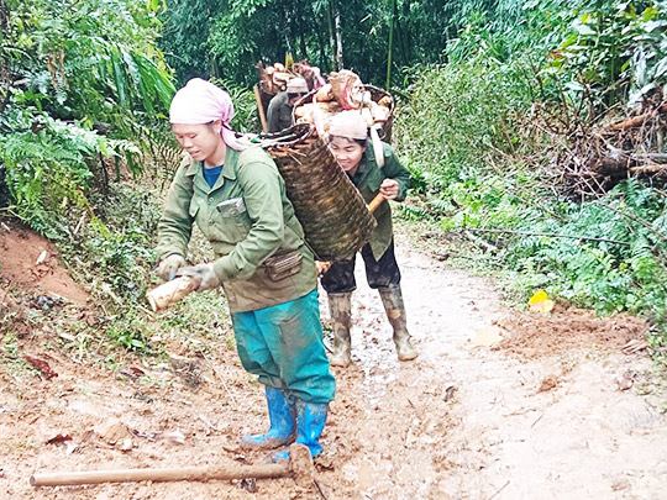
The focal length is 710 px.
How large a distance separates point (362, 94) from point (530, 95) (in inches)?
143

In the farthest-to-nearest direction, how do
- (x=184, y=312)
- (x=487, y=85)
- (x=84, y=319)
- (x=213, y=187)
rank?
1. (x=487, y=85)
2. (x=184, y=312)
3. (x=84, y=319)
4. (x=213, y=187)

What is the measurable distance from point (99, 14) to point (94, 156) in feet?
3.61

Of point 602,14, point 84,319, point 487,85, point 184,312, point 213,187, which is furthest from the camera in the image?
point 487,85

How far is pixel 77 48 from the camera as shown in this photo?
511 cm

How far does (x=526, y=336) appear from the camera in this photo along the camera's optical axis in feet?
14.9

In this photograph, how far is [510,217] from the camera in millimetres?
6403

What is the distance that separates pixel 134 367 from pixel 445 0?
1194 cm

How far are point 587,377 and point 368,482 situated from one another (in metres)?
1.27

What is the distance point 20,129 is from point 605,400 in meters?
3.78

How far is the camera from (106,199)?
5674 millimetres

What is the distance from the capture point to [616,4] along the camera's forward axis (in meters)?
6.80

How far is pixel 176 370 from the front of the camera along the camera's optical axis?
4143 millimetres

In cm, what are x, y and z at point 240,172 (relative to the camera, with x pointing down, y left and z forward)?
(-32, 39, 295)

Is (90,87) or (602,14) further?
(602,14)

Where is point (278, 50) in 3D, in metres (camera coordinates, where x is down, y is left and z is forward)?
(-4.69, 1.28, 16.66)

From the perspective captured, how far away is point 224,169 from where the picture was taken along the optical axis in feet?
9.81

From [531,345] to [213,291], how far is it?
2545 millimetres

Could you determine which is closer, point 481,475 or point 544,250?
point 481,475

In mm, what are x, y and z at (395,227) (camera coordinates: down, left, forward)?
(-266, -747, 8453)

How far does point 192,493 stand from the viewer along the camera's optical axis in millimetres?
2949

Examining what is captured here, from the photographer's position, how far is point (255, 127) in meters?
14.1
